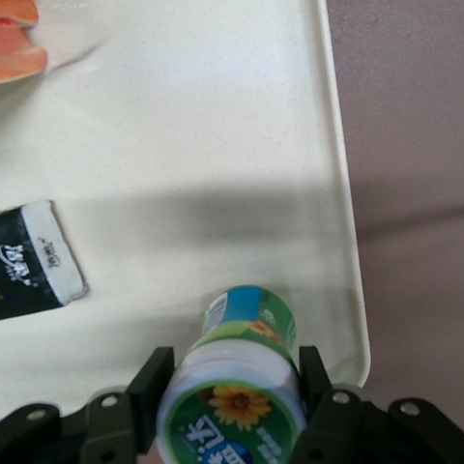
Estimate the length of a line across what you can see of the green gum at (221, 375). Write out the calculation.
True span ≈ 4.4 cm
Endpoints: (173, 375), (298, 375)
Apparent span = 298 - 173 = 125 px
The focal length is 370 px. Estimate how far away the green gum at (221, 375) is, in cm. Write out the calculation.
Distance from the camera = focal length * true span / apparent span = 370 * 4.4 / 125 = 13.0 cm
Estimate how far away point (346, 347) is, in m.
0.206
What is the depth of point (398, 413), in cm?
9.7
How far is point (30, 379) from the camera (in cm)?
23.4
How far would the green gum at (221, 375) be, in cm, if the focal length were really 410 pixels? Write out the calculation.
Distance from the camera = focal length * true span / apparent span = 410 * 4.4 / 125 = 14.4 cm
